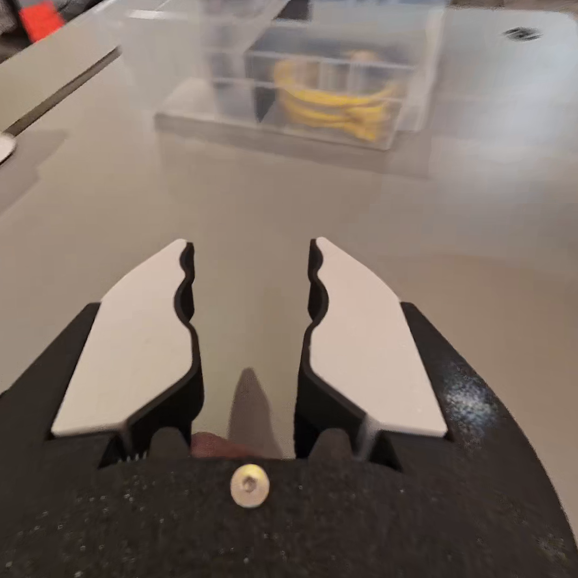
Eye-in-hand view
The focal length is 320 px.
the spot at (370, 448) camera depth (inches) = 3
depth at the spot at (394, 372) (inches) = 3
the spot at (548, 387) camera range (inches) = 8
Euclidean distance the spot at (198, 49) to the spot at (548, 387) (inches) = 13
